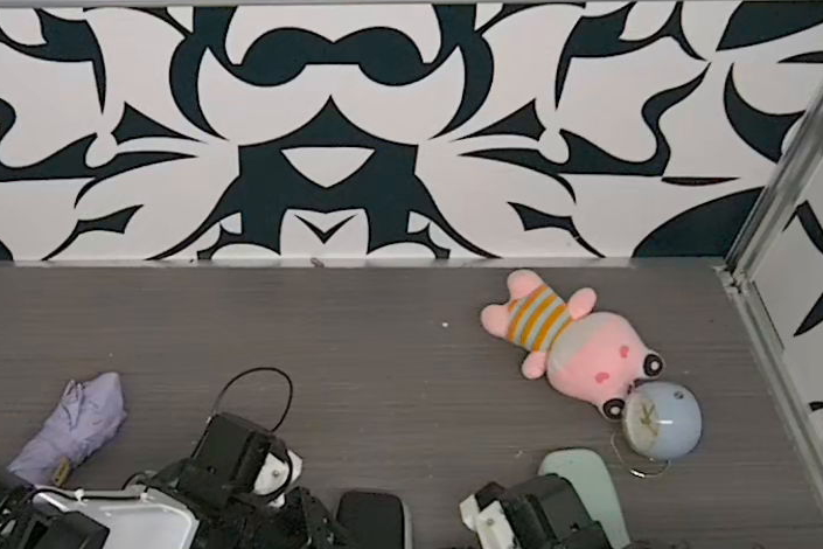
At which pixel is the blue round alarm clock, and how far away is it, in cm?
(663, 421), 97.4 cm
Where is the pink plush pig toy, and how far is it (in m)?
(598, 359), 1.048 m
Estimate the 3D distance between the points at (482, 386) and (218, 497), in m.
0.450
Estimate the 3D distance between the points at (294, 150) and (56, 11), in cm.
32.5
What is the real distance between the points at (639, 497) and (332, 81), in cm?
60.3
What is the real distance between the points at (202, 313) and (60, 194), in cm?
24.9
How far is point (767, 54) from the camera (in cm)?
102.8
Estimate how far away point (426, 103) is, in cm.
108.2
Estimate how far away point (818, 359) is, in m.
1.125
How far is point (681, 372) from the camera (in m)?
1.130
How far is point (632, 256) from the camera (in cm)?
127.2
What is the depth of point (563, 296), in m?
1.099
